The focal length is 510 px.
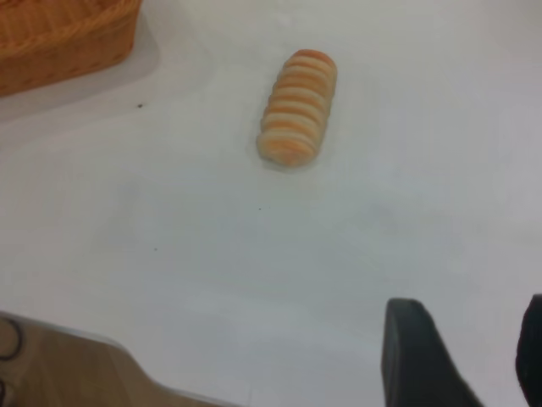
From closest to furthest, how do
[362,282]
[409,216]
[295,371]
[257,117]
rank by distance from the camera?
[295,371] < [362,282] < [409,216] < [257,117]

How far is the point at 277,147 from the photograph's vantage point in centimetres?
49.2

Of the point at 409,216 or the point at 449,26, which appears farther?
the point at 449,26

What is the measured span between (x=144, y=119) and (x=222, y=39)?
14.7 cm

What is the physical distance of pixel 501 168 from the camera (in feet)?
1.742

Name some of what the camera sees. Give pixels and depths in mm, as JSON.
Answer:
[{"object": "bread", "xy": [297, 106], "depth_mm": 506}]

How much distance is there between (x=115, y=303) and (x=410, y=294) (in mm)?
253

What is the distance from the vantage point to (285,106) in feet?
1.666

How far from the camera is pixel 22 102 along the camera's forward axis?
0.539 metres

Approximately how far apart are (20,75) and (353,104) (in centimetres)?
34.3

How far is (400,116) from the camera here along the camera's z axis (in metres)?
0.560

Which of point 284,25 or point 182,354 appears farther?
point 284,25

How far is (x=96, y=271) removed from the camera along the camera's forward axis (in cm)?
44.7

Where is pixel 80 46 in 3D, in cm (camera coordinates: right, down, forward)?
(-18.2, -15.8, 51.0)

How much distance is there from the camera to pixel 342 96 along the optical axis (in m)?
0.571

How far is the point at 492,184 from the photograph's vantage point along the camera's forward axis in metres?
0.519

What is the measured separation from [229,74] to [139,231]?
21.6 cm

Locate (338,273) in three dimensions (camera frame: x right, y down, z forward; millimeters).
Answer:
(64, 59, 459)
